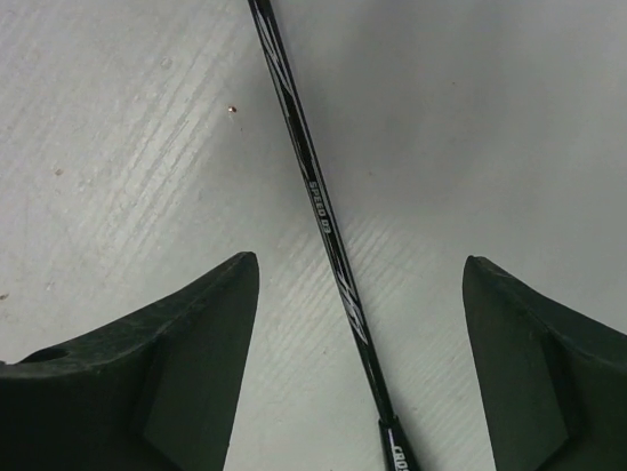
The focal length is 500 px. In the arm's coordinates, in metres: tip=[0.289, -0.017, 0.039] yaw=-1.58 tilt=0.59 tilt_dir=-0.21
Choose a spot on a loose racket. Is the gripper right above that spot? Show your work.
Loose racket: pixel (305, 172)
Spot straight below the gripper: (345, 223)
Offset right in the image ~ -0.014 m
Offset up in the image ~ 0.020 m
Image right, in the arm's axes = (cos(yaw), sin(yaw)) = (cos(-1.58), sin(-1.58)) = (-0.009, -1.000)
Image up, in the arm's axes = (-sin(yaw), cos(yaw)) = (1.000, -0.009)
Move = offset right * image right + offset up * image up = -0.014 * (-0.009, -1.000) + 0.020 * (1.000, -0.009) = (0.020, 0.014) m
Target = tip + move = (0.289, -0.017) + (0.020, 0.014) = (0.309, -0.003) m
Length of the move = sqrt(0.020**2 + 0.014**2) = 0.024 m
Lined up (within 0.02 m)? 0.024 >= 0.02, so no
